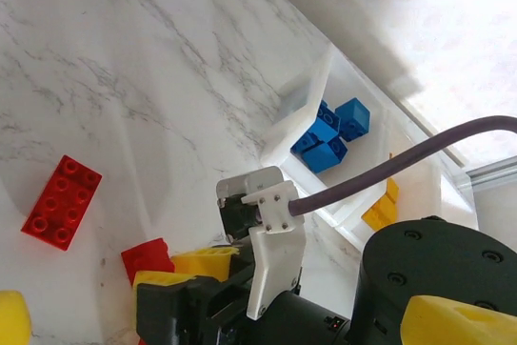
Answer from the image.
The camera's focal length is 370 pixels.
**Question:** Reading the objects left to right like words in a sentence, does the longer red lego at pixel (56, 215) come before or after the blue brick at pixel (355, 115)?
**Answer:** Before.

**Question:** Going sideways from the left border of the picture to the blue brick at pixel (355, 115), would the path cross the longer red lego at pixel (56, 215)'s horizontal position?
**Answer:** Yes.

